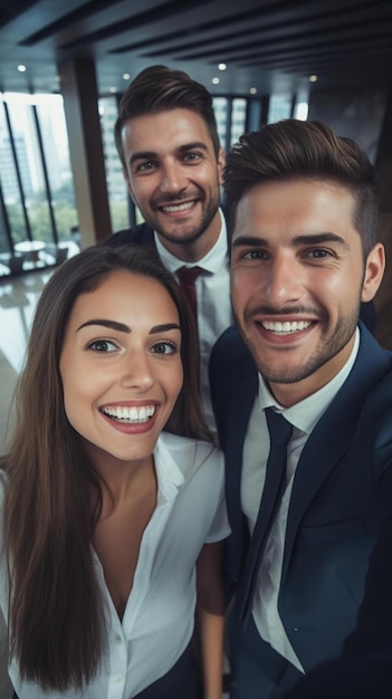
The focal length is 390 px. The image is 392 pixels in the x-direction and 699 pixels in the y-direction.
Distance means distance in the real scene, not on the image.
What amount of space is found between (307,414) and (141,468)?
0.55 meters

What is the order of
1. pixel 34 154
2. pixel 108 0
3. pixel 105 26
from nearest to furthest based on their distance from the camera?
pixel 108 0 → pixel 105 26 → pixel 34 154

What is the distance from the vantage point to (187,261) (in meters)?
2.10

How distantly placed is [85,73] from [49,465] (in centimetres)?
652

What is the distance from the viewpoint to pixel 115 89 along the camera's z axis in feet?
28.9

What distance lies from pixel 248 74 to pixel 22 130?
5.36 m

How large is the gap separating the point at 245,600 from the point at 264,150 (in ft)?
4.67

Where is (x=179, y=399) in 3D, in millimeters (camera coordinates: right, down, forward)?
(-58, 172, 1360)

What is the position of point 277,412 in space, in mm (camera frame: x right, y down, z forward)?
(241, 187, 1166)

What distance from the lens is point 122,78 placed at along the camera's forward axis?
7.30 meters

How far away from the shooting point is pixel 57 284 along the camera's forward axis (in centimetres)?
114

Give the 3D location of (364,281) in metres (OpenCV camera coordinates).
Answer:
(0.47, -0.19, 1.10)

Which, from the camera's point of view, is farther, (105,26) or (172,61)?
(172,61)

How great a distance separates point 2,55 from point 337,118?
5373 mm

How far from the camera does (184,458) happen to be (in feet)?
4.19

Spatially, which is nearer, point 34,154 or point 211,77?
point 211,77

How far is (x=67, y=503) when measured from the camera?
44.5 inches

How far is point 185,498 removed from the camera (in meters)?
1.22

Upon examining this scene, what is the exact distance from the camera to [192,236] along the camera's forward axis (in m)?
1.99

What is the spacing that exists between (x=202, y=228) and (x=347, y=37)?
3776 mm

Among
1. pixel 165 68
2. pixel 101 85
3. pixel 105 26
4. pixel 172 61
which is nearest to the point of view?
pixel 165 68

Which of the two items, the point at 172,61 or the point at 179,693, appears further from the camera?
the point at 172,61

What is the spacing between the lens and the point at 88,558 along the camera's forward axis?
3.68ft
